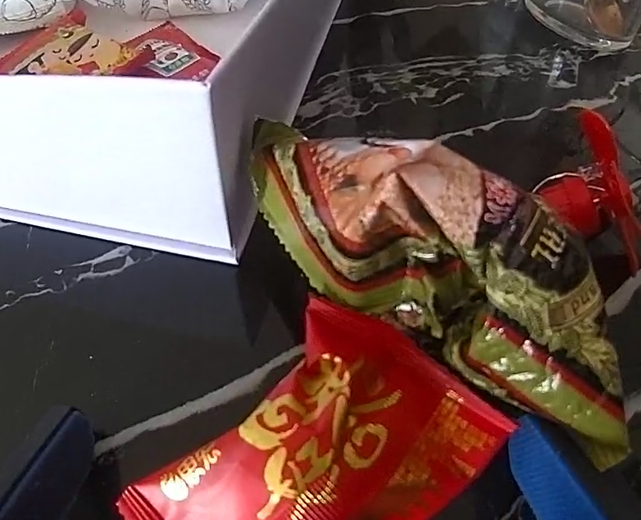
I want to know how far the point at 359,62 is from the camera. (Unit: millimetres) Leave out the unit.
209
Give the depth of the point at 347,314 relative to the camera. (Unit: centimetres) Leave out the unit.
10
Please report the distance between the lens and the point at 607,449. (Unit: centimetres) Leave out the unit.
8
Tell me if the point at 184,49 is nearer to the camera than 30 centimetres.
yes
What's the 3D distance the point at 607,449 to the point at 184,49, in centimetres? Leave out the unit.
20
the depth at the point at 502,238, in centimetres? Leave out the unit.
8
